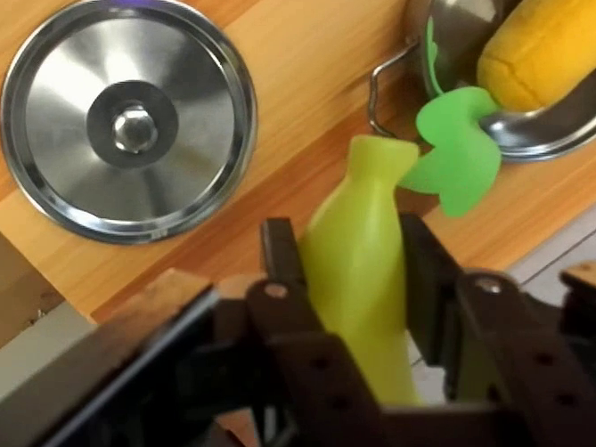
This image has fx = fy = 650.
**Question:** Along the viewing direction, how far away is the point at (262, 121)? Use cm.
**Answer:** Approximately 26 cm.

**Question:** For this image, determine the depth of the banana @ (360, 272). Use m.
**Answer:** Approximately 0.16 m.

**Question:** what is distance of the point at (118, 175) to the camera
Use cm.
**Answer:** Approximately 25 cm.

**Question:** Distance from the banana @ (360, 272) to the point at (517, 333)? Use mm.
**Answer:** Approximately 53 mm.

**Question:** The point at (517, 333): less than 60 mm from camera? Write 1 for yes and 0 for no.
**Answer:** 0

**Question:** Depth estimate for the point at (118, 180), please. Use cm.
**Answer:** Approximately 25 cm.

